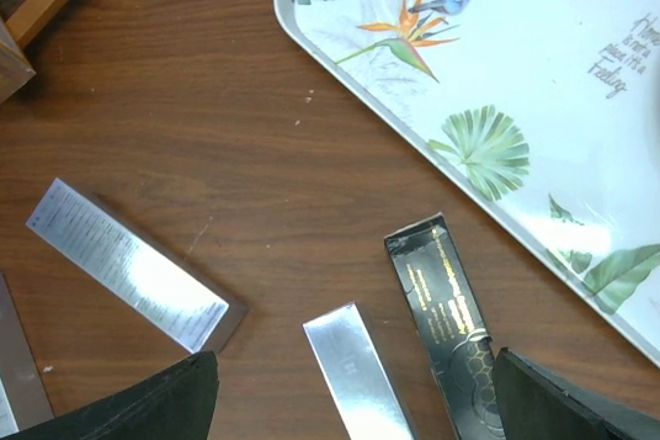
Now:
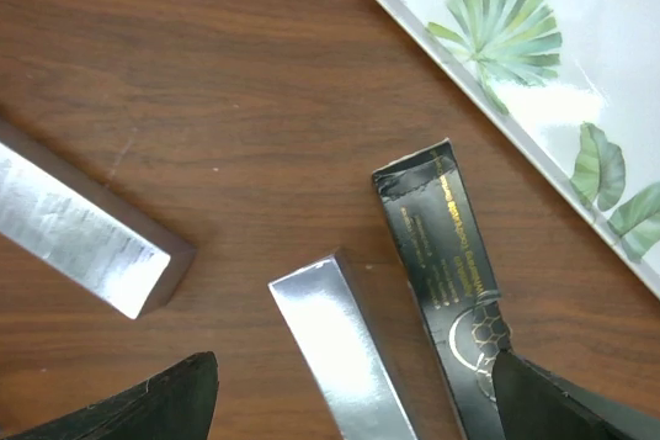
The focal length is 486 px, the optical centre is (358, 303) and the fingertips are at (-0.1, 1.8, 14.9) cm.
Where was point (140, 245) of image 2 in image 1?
[206, 297]
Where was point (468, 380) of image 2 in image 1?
[468, 410]
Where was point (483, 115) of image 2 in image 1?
[472, 201]
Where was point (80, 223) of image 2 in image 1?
[164, 280]
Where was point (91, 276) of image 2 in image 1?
[167, 320]
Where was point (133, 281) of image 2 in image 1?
[197, 325]
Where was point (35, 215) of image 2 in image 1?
[132, 274]
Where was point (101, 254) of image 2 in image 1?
[176, 303]
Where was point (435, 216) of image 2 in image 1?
[432, 270]
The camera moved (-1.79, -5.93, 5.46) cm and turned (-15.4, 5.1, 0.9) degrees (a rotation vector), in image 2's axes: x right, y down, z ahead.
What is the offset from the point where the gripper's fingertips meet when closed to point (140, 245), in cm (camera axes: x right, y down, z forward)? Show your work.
Match in image 1: (206, 297)
Lens distortion: small
With the camera's turn undone = (206, 297) rotated by (15.4, -5.1, -0.9) degrees = (148, 163)
Parallax in y = 163 − 245 = -82 px
Pixels from centre = 163 − 303 = -140 px
Depth = (focal length × move down − pixels from centre × move ahead) ÷ parallax = (486 × (-5.93) − (-140) × 5.46) ÷ (-82) = (-2881.98 − (-764.4)) ÷ (-82) = -2117.58 ÷ (-82) = 25.8 cm
Right of the camera = (x − centre x) × depth ÷ focal length = (140 − 358) × 25.8 ÷ 486 = -11.6 cm
Down from the camera = (y − centre y) × depth ÷ focal length = (245 − 303) × 25.8 ÷ 486 = -3.1 cm
From the fingertips = (right, down, depth) − fingertips = (-11.6, -3.1, 25.8) − (-0.1, 1.8, 14.9) = (-11.5, -4.9, 10.9) cm
If I closed now, would that point be between the fingertips? no
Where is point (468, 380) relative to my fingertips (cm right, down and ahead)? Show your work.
Match in image 1: (468, 410)
Lens distortion: small
With the camera's turn undone = (468, 410) rotated by (15.4, -5.1, -0.9) degrees = (422, 276)
Parallax in y = 276 − 380 = -104 px
Pixels from centre = 276 − 303 = -27 px
Depth = (focal length × move down − pixels from centre × move ahead) ÷ parallax = (486 × (-5.93) − (-27) × 5.46) ÷ (-104) = (-2881.98 − (-147.42)) ÷ (-104) = -2734.56 ÷ (-104) = 26.3 cm
Right of the camera = (x − centre x) × depth ÷ focal length = (468 − 358) × 26.3 ÷ 486 = 6.0 cm
Down from the camera = (y − centre y) × depth ÷ focal length = (380 − 303) × 26.3 ÷ 486 = 4.2 cm
From the fingertips = (right, down, depth) − fingertips = (6.0, 4.2, 26.3) − (-0.1, 1.8, 14.9) = (6.1, 2.4, 11.4) cm
If I closed now, would that point be between the fingertips? no
